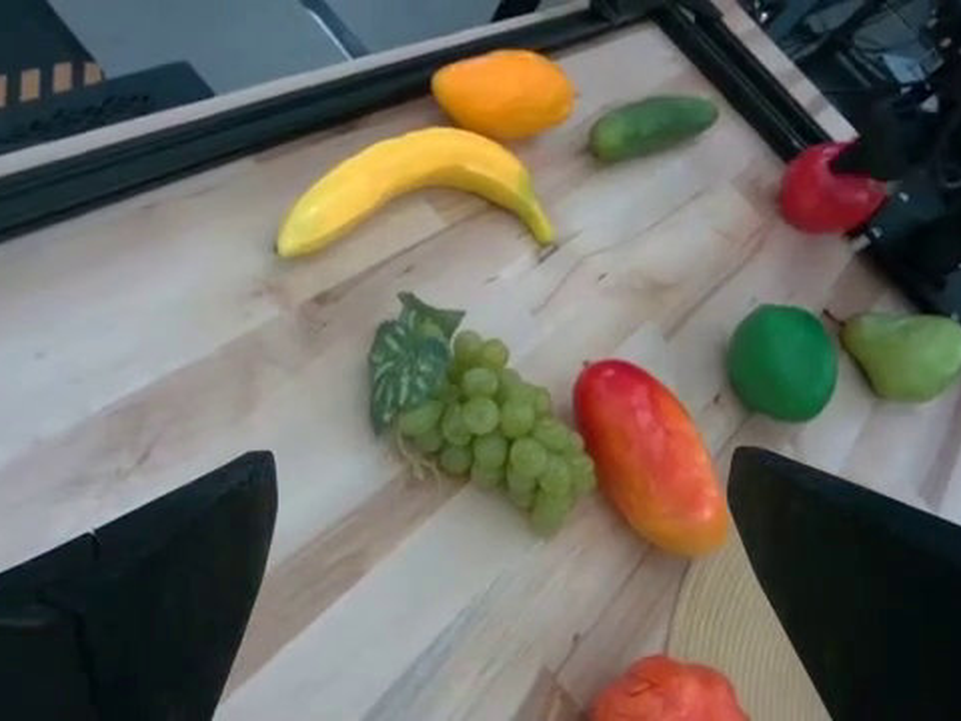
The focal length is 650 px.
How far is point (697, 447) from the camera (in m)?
0.351
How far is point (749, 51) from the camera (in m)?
0.696
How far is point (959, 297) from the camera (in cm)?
62.6
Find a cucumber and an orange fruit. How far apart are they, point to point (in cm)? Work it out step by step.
Cucumber: pixel (653, 123), depth ≈ 52.4 cm
Orange fruit: pixel (503, 91), depth ≈ 44.3 cm
Gap in the image plane ≈ 13.0 cm
Depth gap = 52.4 - 44.3 = 8.1 cm
Distance = sqrt(gap in the image plane^2 + depth gap^2) = sqrt(13.0^2 + 8.1^2) = 15.3 cm
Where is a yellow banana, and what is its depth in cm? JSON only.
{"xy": [435, 157], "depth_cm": 40.2}
